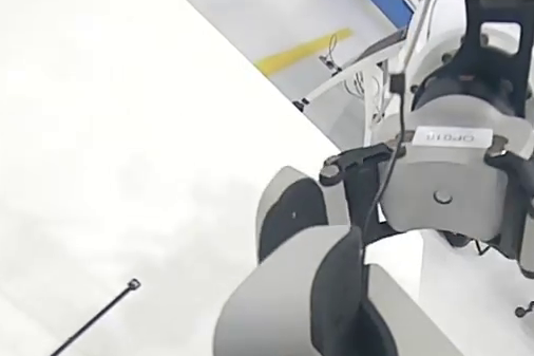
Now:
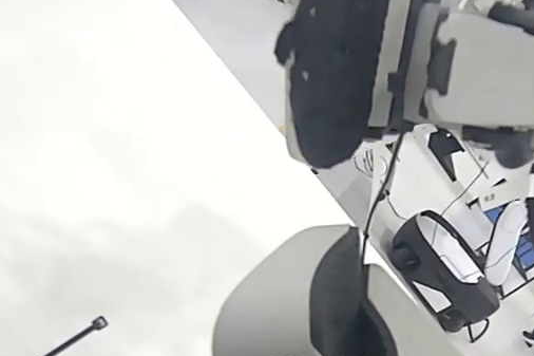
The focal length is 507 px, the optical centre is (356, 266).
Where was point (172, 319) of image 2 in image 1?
[191, 271]
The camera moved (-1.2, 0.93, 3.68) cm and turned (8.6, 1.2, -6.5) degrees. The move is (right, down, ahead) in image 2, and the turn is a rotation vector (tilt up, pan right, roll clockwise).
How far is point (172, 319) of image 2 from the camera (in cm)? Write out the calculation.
Same point in image 1: (191, 271)
Lens distortion: small
With the camera's turn undone = (191, 271) rotated by (-8.6, -1.2, 6.5) degrees = (174, 328)
Disparity in y = 328 - 319 = 9 px, too small to triangulate
Depth: about 30.4 cm
